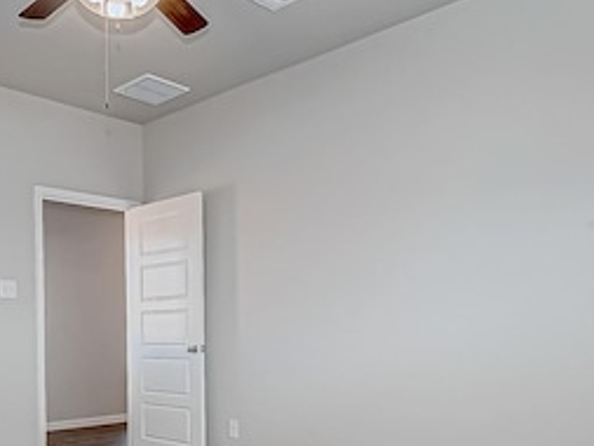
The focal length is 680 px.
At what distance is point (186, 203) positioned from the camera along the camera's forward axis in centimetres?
506

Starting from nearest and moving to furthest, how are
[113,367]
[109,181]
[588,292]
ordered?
[588,292]
[109,181]
[113,367]

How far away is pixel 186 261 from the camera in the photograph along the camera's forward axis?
5.03 meters

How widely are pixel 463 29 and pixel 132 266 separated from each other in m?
3.11

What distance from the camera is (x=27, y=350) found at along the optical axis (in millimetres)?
4760

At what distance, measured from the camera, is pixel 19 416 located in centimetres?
465

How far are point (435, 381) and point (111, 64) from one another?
2.83m

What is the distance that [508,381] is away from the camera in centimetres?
342

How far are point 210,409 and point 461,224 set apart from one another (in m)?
2.40

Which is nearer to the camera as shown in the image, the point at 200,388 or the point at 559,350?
the point at 559,350

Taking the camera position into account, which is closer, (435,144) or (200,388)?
(435,144)

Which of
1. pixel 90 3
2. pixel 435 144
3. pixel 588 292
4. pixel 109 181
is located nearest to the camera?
pixel 90 3

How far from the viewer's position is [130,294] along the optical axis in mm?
5478

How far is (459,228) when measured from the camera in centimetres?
369

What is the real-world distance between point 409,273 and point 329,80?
1364 mm

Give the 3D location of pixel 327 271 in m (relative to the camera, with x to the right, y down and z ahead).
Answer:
(0.19, 0.31, 4.32)

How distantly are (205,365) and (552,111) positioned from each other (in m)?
2.91

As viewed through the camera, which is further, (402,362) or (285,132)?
(285,132)

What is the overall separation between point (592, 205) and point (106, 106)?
3.60 metres

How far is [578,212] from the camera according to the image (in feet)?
10.8

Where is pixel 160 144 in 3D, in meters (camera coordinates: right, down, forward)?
(-1.12, -0.63, 5.58)

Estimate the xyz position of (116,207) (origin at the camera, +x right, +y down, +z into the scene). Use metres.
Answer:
(-1.48, -0.11, 5.52)

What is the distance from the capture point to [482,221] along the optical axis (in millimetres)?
3603
